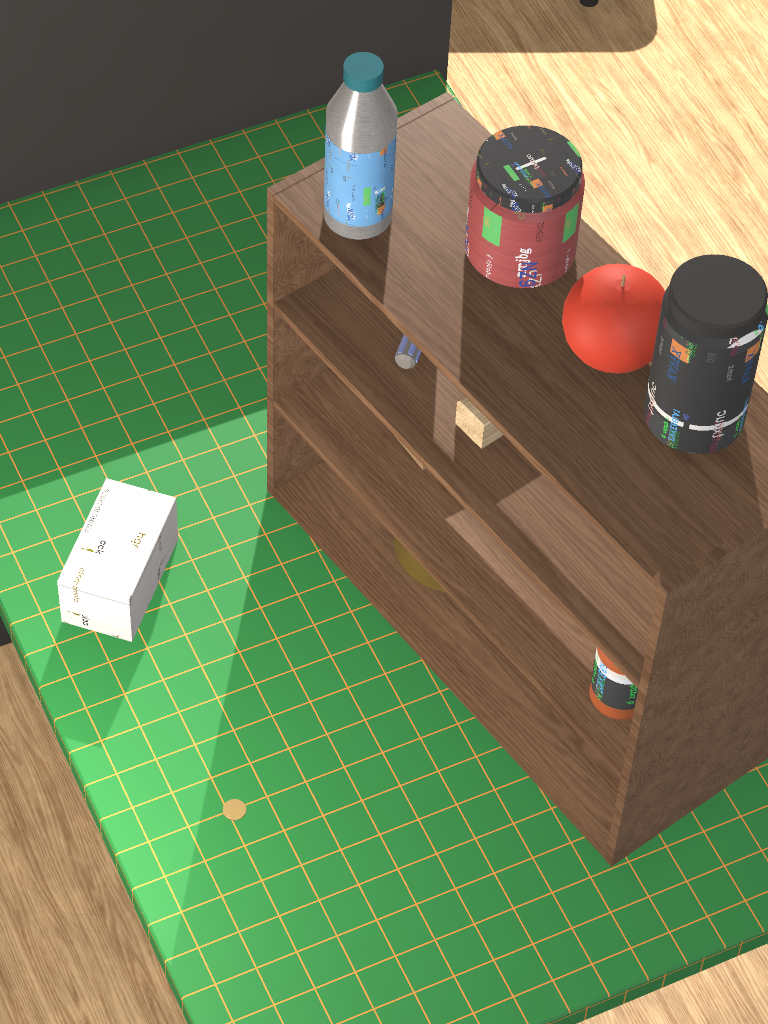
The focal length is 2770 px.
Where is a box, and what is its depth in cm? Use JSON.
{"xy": [118, 559], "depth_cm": 241.0}
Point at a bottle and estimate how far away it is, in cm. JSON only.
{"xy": [360, 151], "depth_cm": 210.5}
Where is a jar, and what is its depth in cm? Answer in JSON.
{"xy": [524, 206], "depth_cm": 208.4}
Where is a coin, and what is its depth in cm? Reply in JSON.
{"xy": [234, 809], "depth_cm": 233.8}
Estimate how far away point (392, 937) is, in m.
2.274
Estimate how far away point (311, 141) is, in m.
2.802
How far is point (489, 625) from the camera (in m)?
2.290
